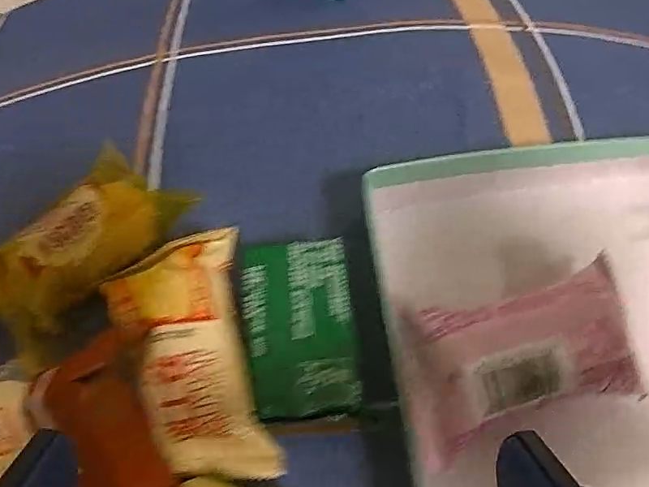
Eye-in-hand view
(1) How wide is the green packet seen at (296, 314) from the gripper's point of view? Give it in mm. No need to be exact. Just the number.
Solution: 41
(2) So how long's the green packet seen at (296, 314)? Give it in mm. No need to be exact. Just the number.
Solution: 70
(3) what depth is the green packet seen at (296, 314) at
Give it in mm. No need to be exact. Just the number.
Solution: 194
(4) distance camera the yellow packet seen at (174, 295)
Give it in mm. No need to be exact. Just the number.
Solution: 185
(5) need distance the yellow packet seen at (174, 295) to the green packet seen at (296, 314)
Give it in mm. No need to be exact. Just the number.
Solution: 47
